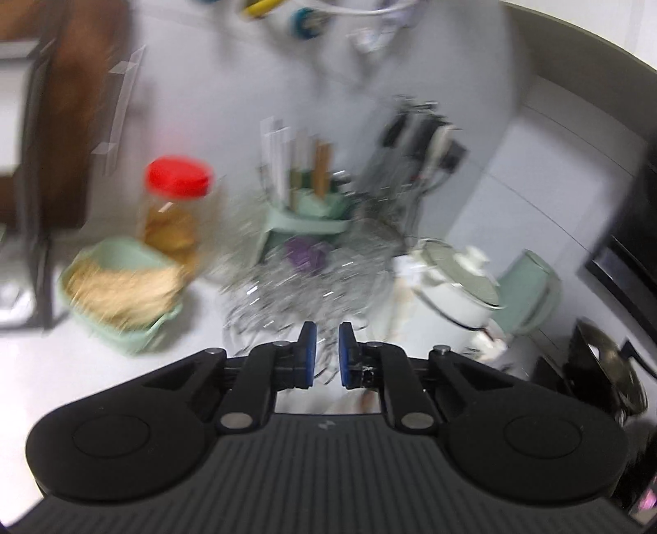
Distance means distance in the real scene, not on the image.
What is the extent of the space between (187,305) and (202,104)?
0.288 metres

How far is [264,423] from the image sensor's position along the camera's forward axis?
0.061 m

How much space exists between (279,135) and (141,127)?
0.196 m

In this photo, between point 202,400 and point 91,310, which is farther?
point 91,310

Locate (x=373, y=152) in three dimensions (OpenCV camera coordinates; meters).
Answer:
(0.090, -0.206, 0.569)

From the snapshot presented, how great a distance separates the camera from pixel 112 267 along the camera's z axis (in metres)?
0.341

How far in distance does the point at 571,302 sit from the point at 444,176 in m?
0.604

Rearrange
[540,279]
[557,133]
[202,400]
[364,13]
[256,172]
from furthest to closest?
[557,133]
[540,279]
[256,172]
[364,13]
[202,400]

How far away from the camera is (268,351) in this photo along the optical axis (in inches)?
4.00

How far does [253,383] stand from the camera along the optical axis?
0.079m

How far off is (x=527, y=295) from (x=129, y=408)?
2.658ft

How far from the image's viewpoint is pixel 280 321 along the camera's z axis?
465mm

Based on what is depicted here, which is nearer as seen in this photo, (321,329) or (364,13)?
(364,13)

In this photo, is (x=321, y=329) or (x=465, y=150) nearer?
(x=321, y=329)

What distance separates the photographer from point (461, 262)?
45.6 centimetres

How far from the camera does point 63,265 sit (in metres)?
0.330

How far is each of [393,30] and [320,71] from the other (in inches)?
6.09

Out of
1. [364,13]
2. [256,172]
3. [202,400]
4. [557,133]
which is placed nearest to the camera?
[202,400]

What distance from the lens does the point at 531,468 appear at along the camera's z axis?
0.127ft

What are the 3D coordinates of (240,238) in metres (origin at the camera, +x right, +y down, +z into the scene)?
(-0.119, -0.029, 0.416)

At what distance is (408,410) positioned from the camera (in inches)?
2.52

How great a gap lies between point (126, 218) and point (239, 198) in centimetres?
20.2

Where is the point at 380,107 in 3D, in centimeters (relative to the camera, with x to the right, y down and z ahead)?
(10.7, -30.2, 55.7)
